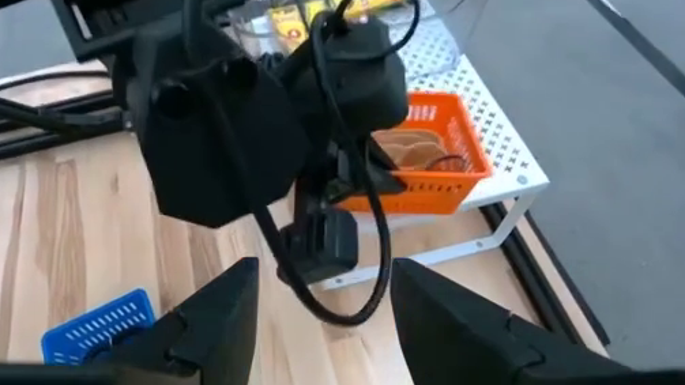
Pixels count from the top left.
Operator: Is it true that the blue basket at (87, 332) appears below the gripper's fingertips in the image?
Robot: Yes
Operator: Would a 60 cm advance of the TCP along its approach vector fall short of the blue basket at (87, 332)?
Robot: No
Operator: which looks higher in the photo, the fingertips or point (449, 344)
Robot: The fingertips
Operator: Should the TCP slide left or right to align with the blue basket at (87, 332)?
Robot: Left
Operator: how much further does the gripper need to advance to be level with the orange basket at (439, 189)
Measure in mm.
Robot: 228 mm
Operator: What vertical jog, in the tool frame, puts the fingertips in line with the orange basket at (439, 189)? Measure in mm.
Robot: Down 57 mm
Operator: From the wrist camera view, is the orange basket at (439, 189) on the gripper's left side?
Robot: No
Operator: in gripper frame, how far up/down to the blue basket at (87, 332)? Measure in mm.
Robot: Down 239 mm
